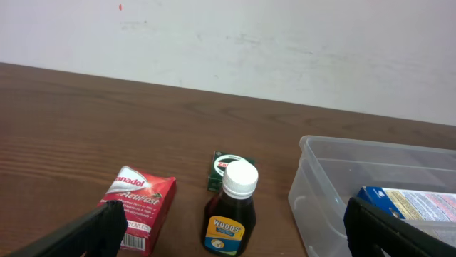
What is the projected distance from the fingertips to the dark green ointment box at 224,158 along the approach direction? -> 21.9 cm.
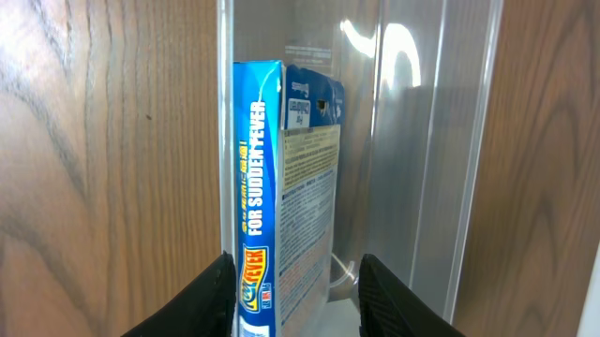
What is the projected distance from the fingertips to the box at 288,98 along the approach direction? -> 6.1 cm.
